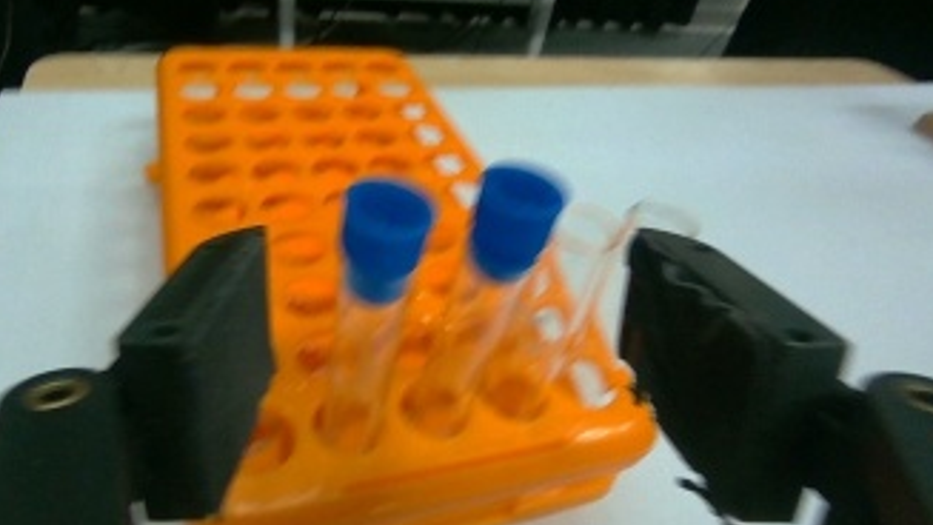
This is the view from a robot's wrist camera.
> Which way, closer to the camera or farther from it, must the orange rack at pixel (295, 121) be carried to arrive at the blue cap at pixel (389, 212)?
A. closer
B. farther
A.
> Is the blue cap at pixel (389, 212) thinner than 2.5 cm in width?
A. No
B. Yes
B.
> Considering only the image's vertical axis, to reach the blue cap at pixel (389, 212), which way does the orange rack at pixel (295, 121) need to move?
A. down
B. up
A.
